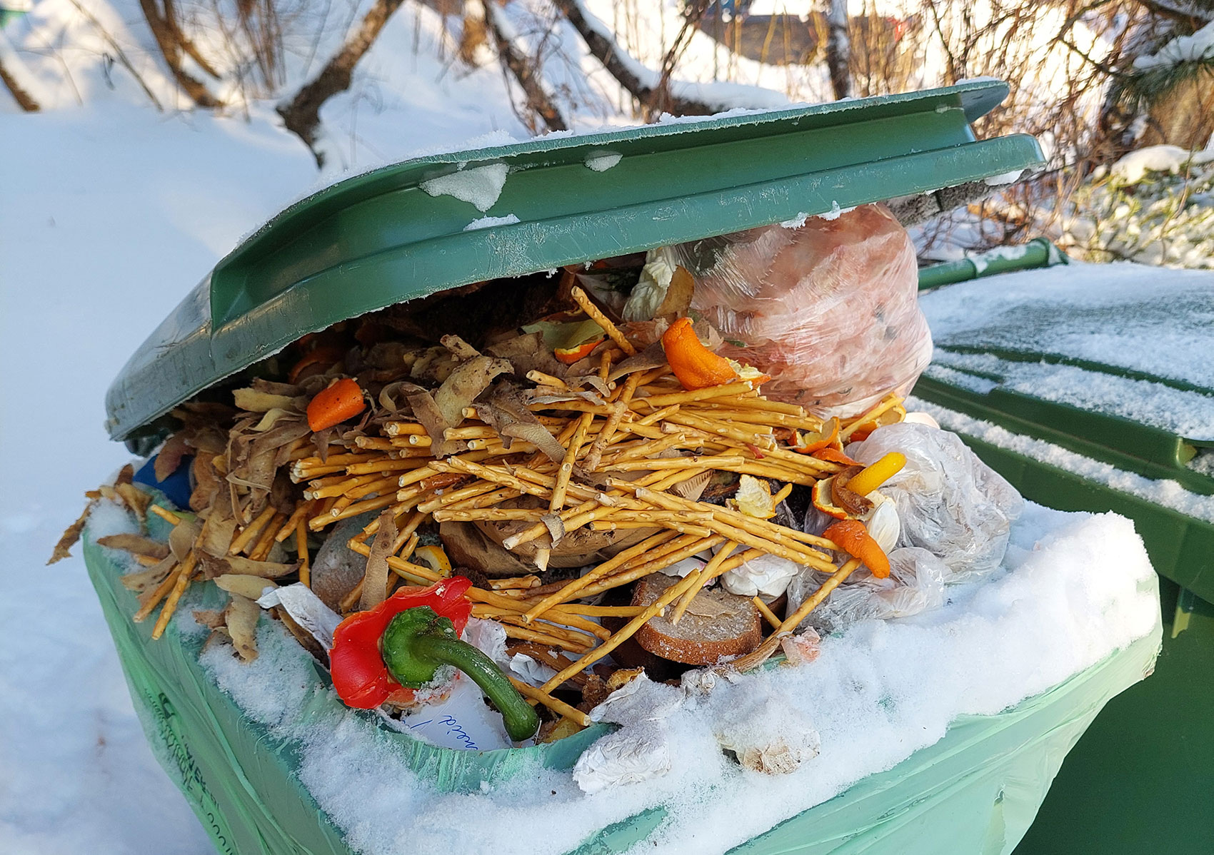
closer to camera (the open bin lid near 558,218 vs the crumpled plastic bag near 817,307): open bin lid
the red bell pepper distance from viewpoint (millimeters): 460
viewer distance to the pretzel stick near 744,523 (millimeters): 529
the pile of food waste distance from viewpoint (millimeters): 508
